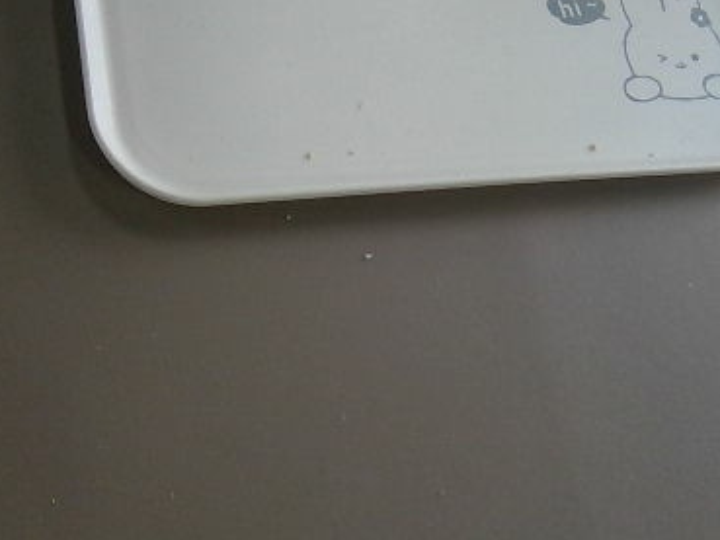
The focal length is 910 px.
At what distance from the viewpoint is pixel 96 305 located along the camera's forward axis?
0.300 metres

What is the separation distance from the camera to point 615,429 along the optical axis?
0.345 metres

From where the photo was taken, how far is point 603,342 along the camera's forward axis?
0.353 m

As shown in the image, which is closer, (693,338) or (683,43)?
(693,338)

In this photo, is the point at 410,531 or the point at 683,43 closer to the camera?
the point at 410,531

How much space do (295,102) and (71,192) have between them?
0.087m

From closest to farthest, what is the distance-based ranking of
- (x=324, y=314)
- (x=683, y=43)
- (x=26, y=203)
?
(x=26, y=203) → (x=324, y=314) → (x=683, y=43)

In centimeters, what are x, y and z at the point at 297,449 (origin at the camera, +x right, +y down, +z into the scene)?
(-2.1, 6.1, 30.8)

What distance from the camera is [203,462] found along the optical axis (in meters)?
0.298

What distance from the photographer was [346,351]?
321mm

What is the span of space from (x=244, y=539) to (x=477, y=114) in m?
0.183

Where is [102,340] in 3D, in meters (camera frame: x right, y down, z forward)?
(-0.084, 0.023, 0.298)

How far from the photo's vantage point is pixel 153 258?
30.9 cm

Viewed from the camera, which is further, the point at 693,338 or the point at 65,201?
the point at 693,338

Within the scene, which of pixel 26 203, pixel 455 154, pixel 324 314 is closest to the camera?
pixel 26 203

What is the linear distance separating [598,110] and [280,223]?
147 mm

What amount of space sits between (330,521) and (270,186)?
118 mm

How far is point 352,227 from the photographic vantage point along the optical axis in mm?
334

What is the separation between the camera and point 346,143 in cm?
34.0

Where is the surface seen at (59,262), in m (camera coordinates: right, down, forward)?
(-0.098, -0.002, 0.300)

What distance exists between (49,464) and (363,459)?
0.102 m

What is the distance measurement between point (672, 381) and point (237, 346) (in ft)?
0.572

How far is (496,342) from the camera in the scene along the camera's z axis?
34.0 centimetres
